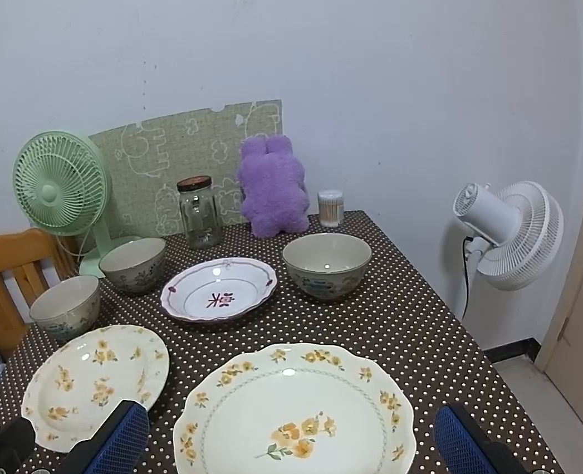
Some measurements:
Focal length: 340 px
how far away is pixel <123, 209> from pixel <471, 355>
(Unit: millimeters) 768
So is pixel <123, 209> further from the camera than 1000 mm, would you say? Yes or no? no
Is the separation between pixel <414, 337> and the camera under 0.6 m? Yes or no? yes
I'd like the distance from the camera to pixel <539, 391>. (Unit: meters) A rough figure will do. 1.01
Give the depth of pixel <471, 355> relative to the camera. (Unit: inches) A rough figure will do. 14
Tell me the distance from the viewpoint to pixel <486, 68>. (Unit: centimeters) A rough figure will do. 73
